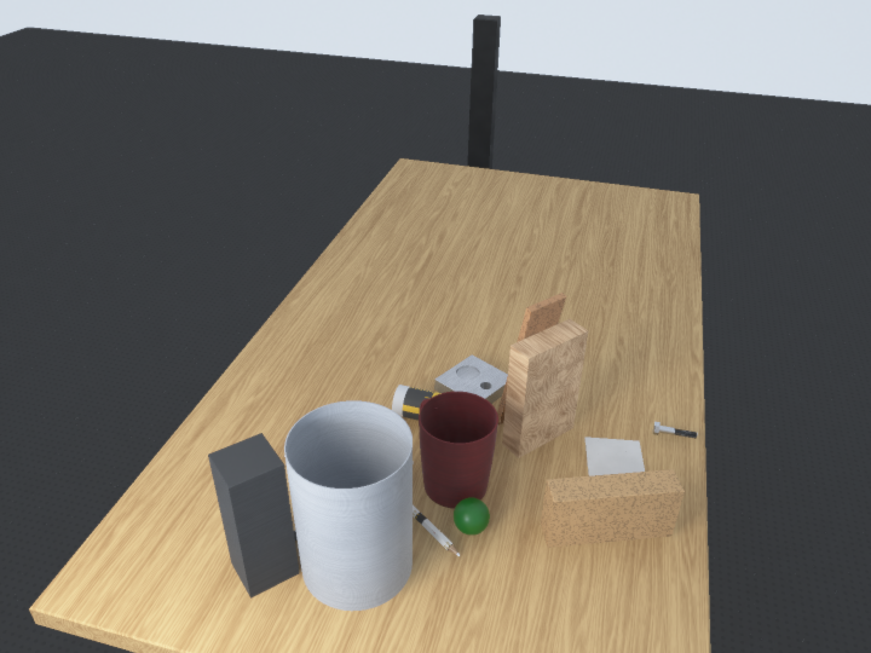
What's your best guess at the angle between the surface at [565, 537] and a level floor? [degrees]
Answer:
90
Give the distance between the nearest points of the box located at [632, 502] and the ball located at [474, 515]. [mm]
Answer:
62
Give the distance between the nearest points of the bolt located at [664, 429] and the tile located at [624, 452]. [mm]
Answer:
25
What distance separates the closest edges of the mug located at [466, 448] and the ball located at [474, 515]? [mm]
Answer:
9
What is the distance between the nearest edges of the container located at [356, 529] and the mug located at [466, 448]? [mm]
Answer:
56
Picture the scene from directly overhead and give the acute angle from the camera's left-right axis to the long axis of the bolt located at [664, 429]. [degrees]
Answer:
15
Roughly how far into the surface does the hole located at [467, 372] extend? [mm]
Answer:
4
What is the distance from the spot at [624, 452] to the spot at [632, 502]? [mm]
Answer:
161
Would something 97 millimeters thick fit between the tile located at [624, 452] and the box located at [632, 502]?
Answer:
No.
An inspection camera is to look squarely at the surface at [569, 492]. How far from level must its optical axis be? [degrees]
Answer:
90
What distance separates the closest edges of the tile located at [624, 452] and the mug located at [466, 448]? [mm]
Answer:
131
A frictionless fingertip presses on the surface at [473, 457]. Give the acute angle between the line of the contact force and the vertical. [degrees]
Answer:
88
